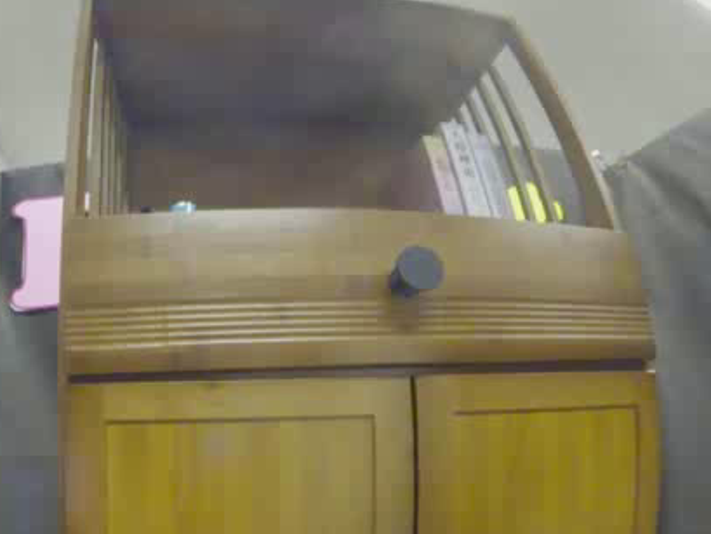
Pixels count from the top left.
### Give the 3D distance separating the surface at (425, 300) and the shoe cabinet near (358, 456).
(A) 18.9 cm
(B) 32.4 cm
A

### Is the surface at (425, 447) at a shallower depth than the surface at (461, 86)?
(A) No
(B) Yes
B

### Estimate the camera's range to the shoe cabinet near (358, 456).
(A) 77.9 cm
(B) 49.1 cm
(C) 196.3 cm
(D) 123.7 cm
B

